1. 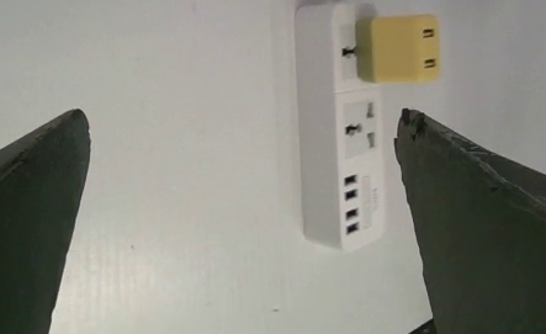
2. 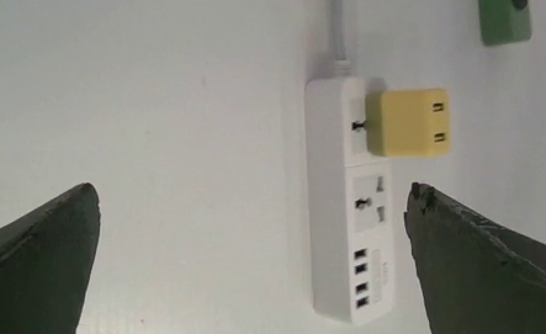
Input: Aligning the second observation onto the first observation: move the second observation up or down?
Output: Up
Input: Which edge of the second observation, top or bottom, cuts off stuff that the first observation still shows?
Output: Bottom
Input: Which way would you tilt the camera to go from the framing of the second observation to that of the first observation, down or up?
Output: Down
